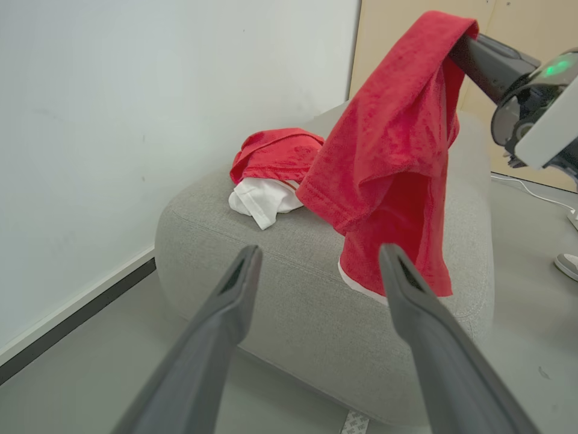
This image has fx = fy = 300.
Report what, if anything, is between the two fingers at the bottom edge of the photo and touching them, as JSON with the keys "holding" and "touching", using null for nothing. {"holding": null, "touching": null}
nearer the camera? the point at <185, 211> or the point at <370, 29> point at <185, 211>
Which is more close to camera, the point at <382, 366> or the floor at <530, 337>? point at <382, 366>
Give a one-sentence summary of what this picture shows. A robot arm at the upper right holds up a red cloth over a grey upholstered seat, where another red cloth and a white one lie bunched up, while the open fingers of a second gripper show in the foreground.
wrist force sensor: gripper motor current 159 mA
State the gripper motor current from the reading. 159 mA
depth from camera for the point at <313, 226>
Give it in centimeters. Number only. 43.5
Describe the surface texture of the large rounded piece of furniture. It has a finely flecked, woven-looking grey fabric surface.
